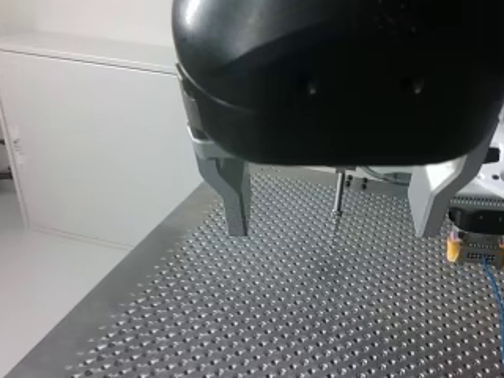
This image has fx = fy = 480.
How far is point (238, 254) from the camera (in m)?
0.675
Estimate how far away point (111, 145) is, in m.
1.610
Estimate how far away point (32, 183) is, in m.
1.780
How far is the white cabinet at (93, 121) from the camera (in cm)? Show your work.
Real span ≈ 76.8 cm
Opposite edges: (75, 35), (120, 247)
Span in pixels = √((120 - 75)² + (247 - 35)²) = 217 px
Depth = focal length · real span / span in pixels = 480 · 76.8 / 217 = 169.9 cm
